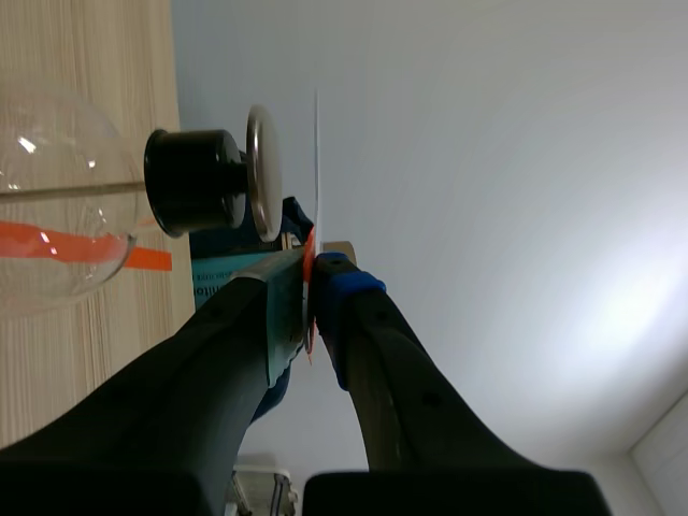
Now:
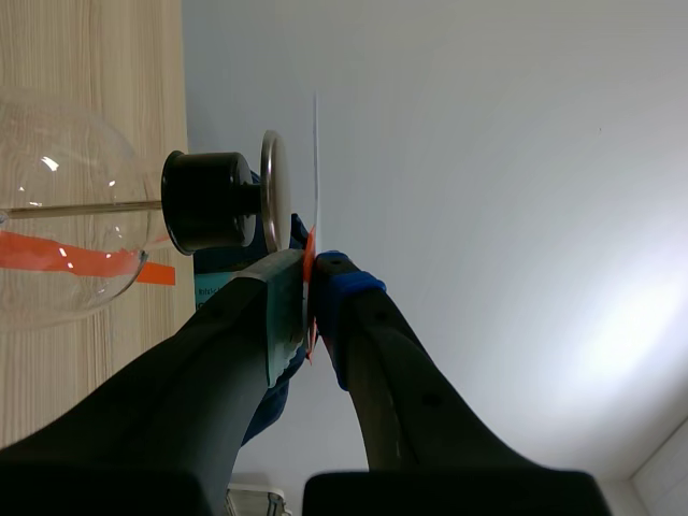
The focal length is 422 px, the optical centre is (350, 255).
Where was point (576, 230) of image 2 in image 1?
[577, 208]
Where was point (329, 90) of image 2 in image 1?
[325, 68]
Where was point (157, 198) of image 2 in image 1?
[141, 179]
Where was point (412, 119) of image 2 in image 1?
[410, 97]
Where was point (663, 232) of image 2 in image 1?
[665, 209]
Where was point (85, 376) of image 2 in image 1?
[82, 363]
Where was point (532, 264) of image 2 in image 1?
[533, 243]
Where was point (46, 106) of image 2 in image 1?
[28, 87]
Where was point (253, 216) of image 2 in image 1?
[242, 196]
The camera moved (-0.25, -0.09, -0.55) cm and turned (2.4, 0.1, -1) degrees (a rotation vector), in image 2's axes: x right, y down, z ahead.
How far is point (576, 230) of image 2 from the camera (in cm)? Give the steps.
Same point in image 1: (577, 208)
Lens distortion: small
Without the rotation = (577, 208) rotated by (-2.4, -0.1, 1) degrees = (576, 230)
Shift in x = 576 - 576 = 0 px, too small to triangulate
Depth ≈ 112.1 cm
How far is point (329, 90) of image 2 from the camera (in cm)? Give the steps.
Same point in image 1: (325, 68)
Lens distortion: small
Without the rotation = (325, 68) rotated by (-2.4, -0.1, 1) degrees = (328, 88)
Shift in y = 88 - 90 = -2 px, too small to triangulate
Depth ≈ 87.0 cm
